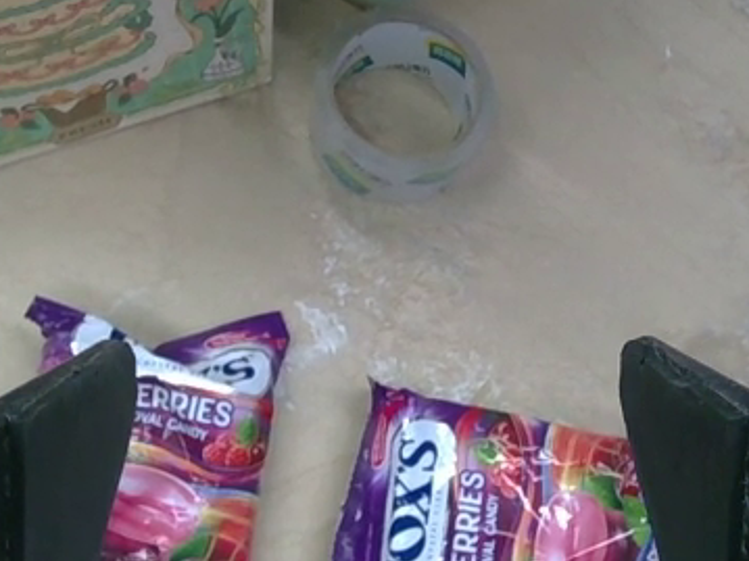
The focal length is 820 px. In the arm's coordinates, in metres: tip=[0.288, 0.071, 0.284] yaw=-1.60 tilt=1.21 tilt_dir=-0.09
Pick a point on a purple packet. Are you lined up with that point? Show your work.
Purple packet: pixel (497, 553)
Going straight down, the gripper lands at: (299, 464)
Gap right in the picture ~ 0.087 m
Gap up in the picture ~ -0.041 m
Picture right, in the arm's axes = (cos(yaw), sin(yaw)) = (cos(-1.60), sin(-1.60)) = (-0.029, -1.000)
Picture up, in the arm's axes = (-sin(yaw), cos(yaw)) = (1.000, -0.029)
Move = gap right * picture right + gap up * picture up = 0.087 * (-0.029, -1.000) + (-0.041) * (1.000, -0.029) = (-0.044, -0.086) m
New position = tip + move = (0.288, 0.071) + (-0.044, -0.086) = (0.244, -0.015) m
Distance to move = sqrt((-0.044)**2 + (-0.086)**2) = 0.097 m
Lined up (within 0.02 m)? 0.097 >= 0.02, so no
